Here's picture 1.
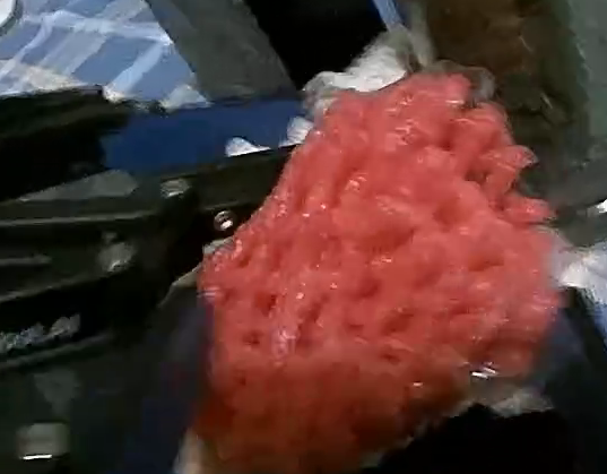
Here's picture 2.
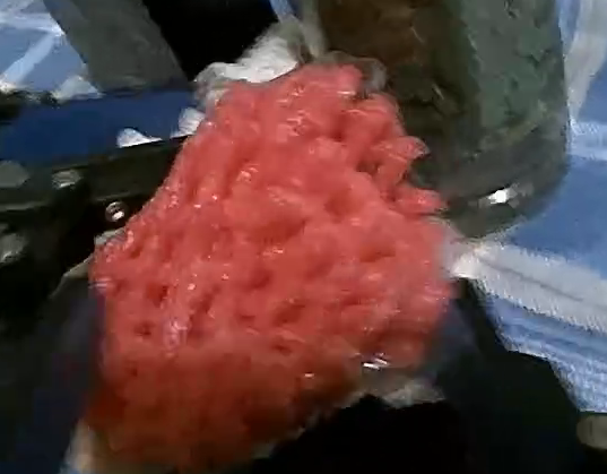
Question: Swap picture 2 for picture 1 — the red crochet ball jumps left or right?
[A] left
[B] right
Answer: B

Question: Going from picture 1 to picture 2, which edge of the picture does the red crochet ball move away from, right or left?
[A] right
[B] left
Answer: A

